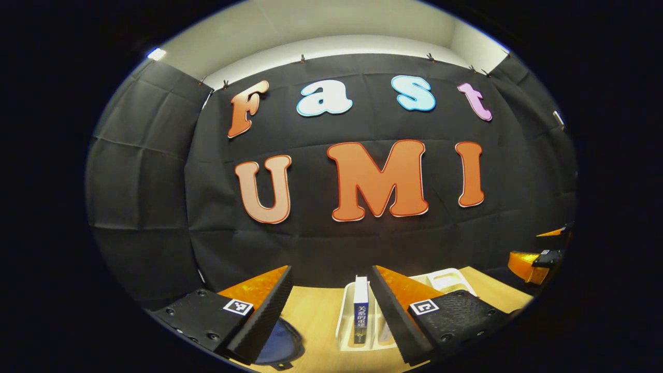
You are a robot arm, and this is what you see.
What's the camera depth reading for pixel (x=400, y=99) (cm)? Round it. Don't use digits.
fifty-nine centimetres
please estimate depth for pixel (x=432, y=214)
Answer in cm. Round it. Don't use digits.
sixty centimetres
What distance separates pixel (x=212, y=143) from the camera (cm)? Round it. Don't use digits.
seventy-three centimetres
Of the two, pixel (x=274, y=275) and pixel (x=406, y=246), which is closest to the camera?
pixel (x=274, y=275)
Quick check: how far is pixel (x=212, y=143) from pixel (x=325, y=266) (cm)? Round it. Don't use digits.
ninety-five centimetres
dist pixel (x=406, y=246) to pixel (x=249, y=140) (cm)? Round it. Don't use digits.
ninety-three centimetres
